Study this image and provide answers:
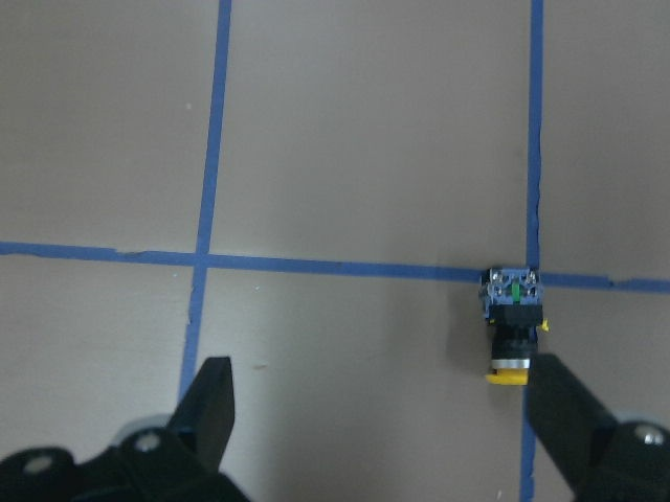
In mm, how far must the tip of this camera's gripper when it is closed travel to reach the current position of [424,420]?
199

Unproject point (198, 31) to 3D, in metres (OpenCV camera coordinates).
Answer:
(-0.112, -0.168, 0.377)

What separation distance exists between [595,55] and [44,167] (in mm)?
422

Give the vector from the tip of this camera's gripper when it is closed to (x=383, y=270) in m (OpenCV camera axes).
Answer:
(0.017, -0.024, 0.191)

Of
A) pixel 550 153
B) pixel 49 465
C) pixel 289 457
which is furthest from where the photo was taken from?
pixel 550 153

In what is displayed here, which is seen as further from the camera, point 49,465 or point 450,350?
point 450,350

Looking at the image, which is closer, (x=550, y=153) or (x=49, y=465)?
(x=49, y=465)

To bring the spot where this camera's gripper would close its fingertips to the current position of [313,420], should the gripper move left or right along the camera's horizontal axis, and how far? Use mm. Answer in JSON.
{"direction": "left", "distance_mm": 32}

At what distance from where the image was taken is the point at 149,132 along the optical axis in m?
0.37

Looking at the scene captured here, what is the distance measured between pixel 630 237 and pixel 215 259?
29.9 cm

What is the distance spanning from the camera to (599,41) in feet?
1.21

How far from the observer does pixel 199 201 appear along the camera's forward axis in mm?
360

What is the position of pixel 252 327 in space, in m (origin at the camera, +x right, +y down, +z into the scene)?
(-0.064, 0.056, 0.347)

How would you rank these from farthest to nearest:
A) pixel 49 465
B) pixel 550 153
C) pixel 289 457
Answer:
pixel 550 153 → pixel 289 457 → pixel 49 465

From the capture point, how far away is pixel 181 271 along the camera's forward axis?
35.4 centimetres

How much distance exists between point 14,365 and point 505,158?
0.38 meters

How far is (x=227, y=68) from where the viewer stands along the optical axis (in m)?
0.37

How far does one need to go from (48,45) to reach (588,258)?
437 mm

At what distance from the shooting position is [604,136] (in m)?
0.36

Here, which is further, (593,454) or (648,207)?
(648,207)

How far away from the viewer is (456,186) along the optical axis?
1.171 feet

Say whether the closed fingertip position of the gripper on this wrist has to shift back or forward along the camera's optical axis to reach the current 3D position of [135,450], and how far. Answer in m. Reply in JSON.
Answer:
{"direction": "back", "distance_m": 0.063}

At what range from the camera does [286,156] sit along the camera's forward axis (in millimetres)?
363

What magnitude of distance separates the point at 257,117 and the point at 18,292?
0.707 ft

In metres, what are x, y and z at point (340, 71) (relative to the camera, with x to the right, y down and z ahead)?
(-0.002, -0.135, 0.370)

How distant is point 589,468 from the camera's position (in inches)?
4.02

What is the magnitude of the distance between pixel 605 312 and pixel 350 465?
0.680 feet
